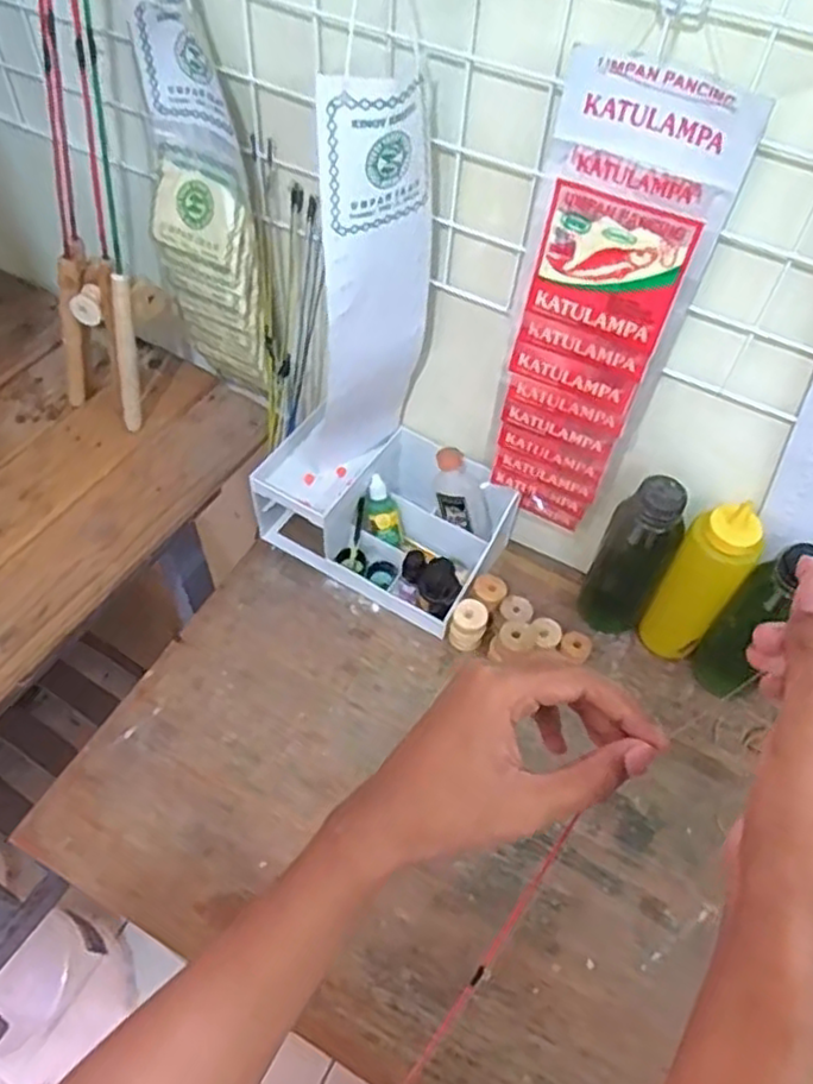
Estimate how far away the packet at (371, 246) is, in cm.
64.5
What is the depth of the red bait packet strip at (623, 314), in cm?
60.7
